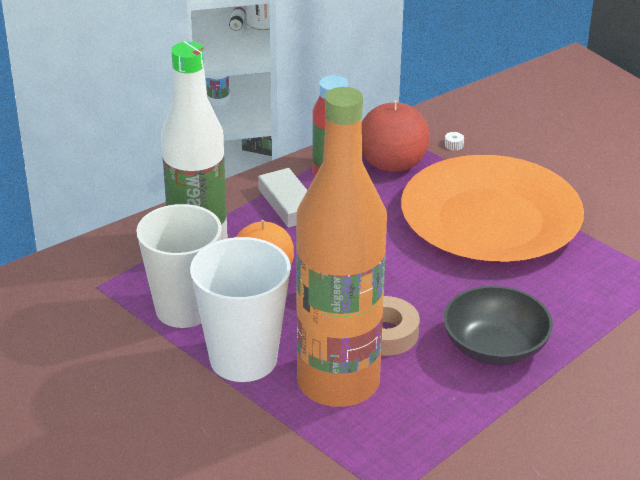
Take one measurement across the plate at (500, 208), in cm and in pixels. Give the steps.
True size ≈ 18.7 cm
Opposite edges: (402, 208), (582, 208)
Size in the image = 582 − 402 = 180 px
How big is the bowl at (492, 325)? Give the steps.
True size ≈ 9.9 cm
Opposite edges: (445, 325), (552, 325)
Size in the image = 552 − 445 = 107 px
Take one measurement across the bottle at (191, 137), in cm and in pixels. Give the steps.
True size ≈ 16.3 cm
Opposite edges: (187, 41), (195, 205)
Size in the image = √((195 − 187)² + (205 − 41)²) = 164 px
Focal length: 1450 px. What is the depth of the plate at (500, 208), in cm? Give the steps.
Distance from the camera = focal length × true size ÷ size in the image = 1450 × 18.7 ÷ 180 = 150.6 cm
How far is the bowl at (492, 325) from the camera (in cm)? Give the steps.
Distance from the camera = focal length × true size ÷ size in the image = 1450 × 9.9 ÷ 107 = 134.2 cm
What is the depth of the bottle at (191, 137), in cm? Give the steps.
Distance from the camera = focal length × true size ÷ size in the image = 1450 × 16.3 ÷ 164 = 144.1 cm
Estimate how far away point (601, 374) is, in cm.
133.5
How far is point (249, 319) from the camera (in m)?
1.265
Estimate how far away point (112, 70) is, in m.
2.522
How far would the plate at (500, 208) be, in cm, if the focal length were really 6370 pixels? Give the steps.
Distance from the camera = focal length × true size ÷ size in the image = 6370 × 18.7 ÷ 180 = 661.8 cm
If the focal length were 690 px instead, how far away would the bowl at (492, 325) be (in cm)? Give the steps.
Distance from the camera = focal length × true size ÷ size in the image = 690 × 9.9 ÷ 107 = 63.8 cm
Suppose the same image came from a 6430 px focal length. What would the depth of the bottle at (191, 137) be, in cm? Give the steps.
Distance from the camera = focal length × true size ÷ size in the image = 6430 × 16.3 ÷ 164 = 639.1 cm
